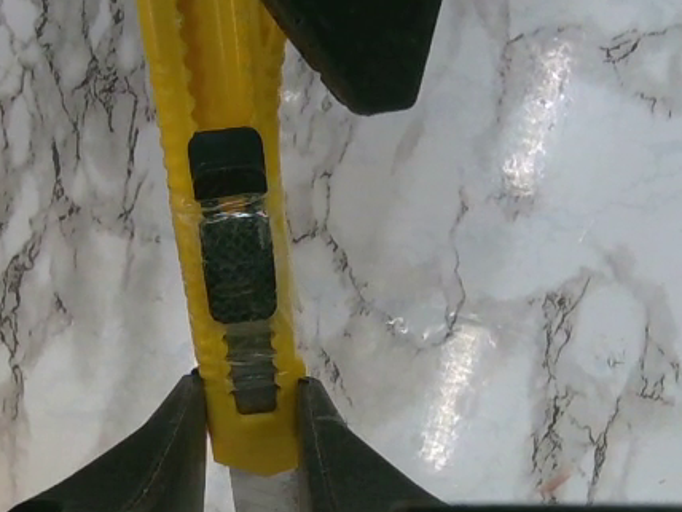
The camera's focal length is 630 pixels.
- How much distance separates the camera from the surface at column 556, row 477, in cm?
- Approximately 23.5 cm.
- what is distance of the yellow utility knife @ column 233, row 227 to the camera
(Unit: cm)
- I'd estimate 12.3 cm.
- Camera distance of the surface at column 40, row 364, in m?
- 0.222 m or so.
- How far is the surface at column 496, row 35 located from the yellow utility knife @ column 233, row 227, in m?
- Roughly 0.146 m in a straight line.
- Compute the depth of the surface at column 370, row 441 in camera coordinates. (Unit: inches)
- I'd estimate 9.1 in.
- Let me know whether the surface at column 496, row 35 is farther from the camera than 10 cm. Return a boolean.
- True
